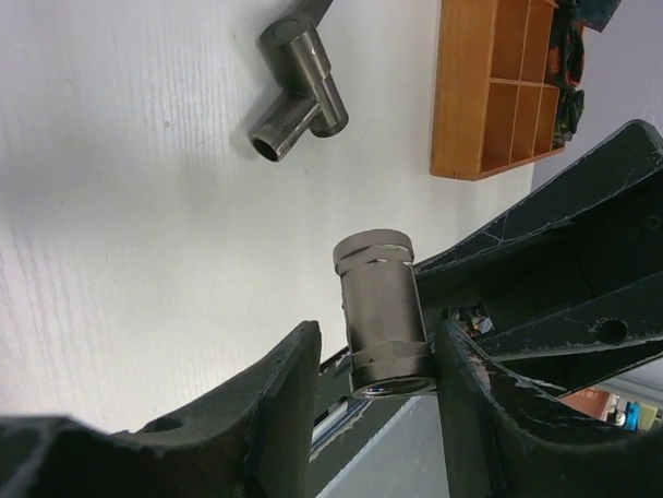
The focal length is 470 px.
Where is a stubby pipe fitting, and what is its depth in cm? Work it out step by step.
Position in the image: (373, 257)
Endpoints: (373, 230), (396, 396)
Size in the image = √((396 − 373)² + (396 − 230)²) = 168 px
True size ≈ 5.0 cm
Depth = focal length × true size / size in the image = 470 × 5.0 / 168 = 14.0 cm
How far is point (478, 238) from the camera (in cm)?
16.7
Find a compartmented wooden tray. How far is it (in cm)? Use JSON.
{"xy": [475, 30], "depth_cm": 39.4}
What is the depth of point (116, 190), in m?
0.204
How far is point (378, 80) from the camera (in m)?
0.350
